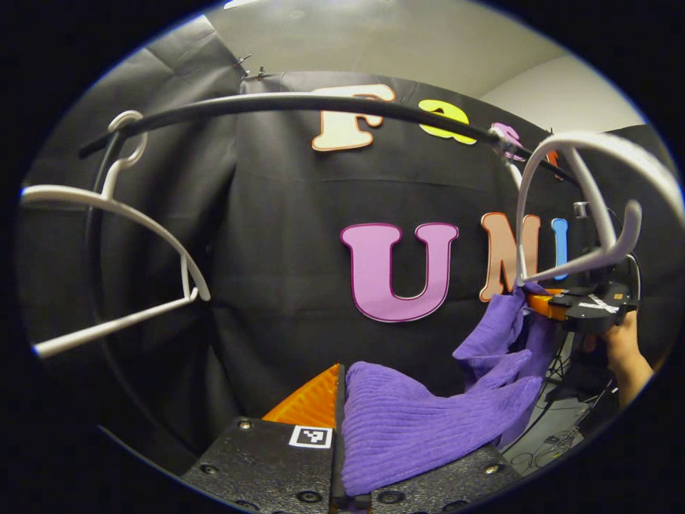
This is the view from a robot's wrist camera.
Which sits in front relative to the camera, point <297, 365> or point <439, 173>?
Point <297, 365>.
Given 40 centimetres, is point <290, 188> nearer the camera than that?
No.
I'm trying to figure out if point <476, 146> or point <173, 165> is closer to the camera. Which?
Point <173, 165>.
